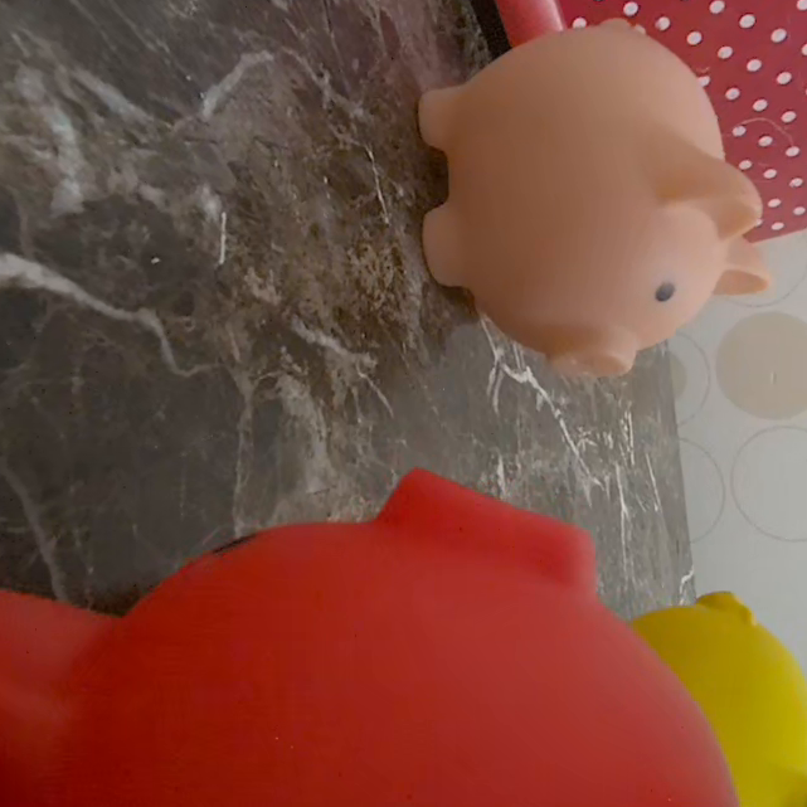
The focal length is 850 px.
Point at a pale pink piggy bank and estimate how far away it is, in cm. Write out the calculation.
Pixel: (591, 227)
Endpoints: (501, 56), (652, 344)
Apparent size = sqrt((652 - 501)^2 + (344 - 56)^2) = 325 px
True size ≈ 10.9 cm
Distance from the camera = focal length * true size / apparent size = 850 * 10.9 / 325 = 28.5 cm
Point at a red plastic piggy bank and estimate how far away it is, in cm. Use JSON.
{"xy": [356, 803], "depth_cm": 8.1}
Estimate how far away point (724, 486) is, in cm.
85.9
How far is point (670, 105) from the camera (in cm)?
28.5
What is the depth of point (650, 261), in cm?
27.5
